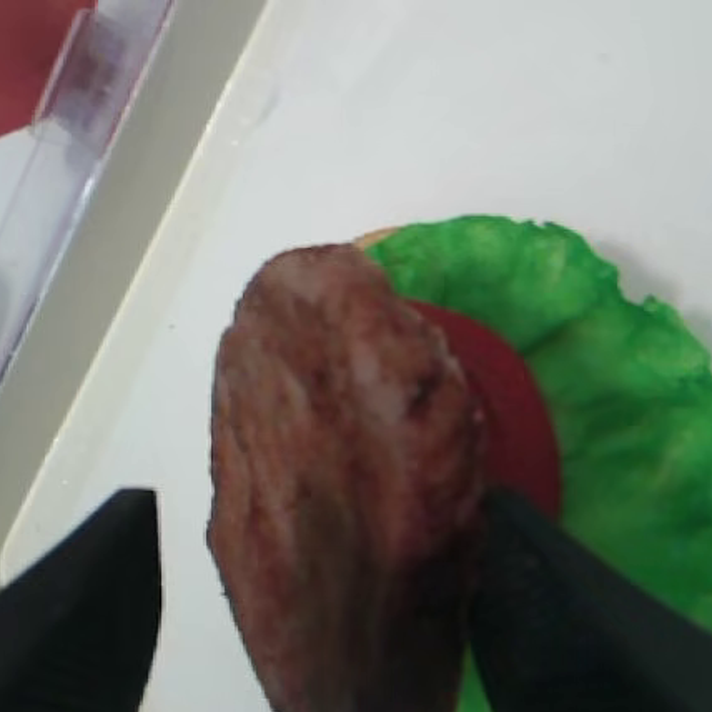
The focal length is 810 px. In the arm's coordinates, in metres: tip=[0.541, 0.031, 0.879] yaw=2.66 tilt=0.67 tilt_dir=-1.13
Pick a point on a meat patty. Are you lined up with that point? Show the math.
Meat patty: at (345, 499)
Where the gripper would land, going straight down: (312, 540)
Offset right in the picture ≈ 0.010 m
Offset up in the picture ≈ 0.007 m
Picture right, in the arm's axes = (cos(yaw), sin(yaw)) = (cos(2.66), sin(2.66)) = (-0.886, 0.463)
Picture up, in the arm's axes = (-sin(yaw), cos(yaw)) = (-0.463, -0.886)
Move = offset right × picture right + offset up × picture up = 0.010 × (-0.886, 0.463) + 0.007 × (-0.463, -0.886) = (-0.012, -0.002) m
New position = tip + move = (0.541, 0.031) + (-0.012, -0.002) = (0.529, 0.029) m
Length of the move = √((-0.012)² + (-0.002)²) = 0.012 m
Lined up (within 0.02 m)? 0.012 < 0.02, so yes
